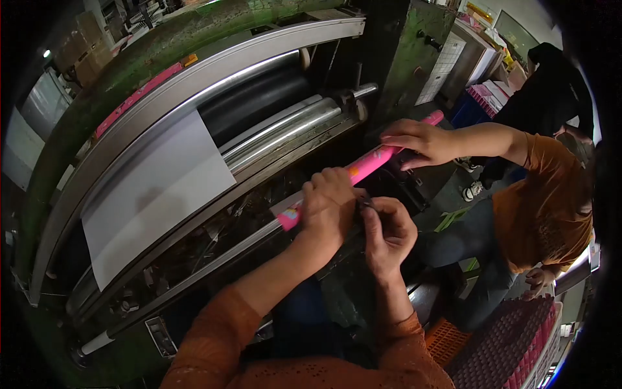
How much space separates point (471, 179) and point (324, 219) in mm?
1611

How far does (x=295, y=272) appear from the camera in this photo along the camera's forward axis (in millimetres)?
262

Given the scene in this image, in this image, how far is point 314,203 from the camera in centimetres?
26.9

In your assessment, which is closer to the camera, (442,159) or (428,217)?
(442,159)

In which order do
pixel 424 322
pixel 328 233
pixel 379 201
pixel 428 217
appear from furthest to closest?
pixel 428 217
pixel 424 322
pixel 328 233
pixel 379 201

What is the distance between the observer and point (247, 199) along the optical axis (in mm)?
952

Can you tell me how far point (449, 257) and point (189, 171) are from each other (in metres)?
0.854

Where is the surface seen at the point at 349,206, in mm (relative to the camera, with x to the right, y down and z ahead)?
(64, 12, 284)

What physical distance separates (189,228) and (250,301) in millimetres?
172

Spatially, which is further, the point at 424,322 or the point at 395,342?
the point at 424,322

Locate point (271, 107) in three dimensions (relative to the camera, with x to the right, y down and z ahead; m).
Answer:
(-0.077, -0.212, 0.425)

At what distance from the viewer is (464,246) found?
54.7 centimetres

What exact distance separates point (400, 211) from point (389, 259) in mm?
66

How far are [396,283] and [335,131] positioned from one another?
0.296m

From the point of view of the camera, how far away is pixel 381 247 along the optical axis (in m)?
0.232

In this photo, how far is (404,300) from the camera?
270 mm

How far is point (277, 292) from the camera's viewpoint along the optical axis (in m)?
0.256

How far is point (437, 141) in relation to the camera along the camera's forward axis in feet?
0.912

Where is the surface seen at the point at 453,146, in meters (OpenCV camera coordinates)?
(0.271, -0.094, 0.280)

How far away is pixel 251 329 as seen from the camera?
244 mm

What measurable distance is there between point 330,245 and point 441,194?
1350 mm

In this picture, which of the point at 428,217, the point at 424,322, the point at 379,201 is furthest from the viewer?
the point at 428,217
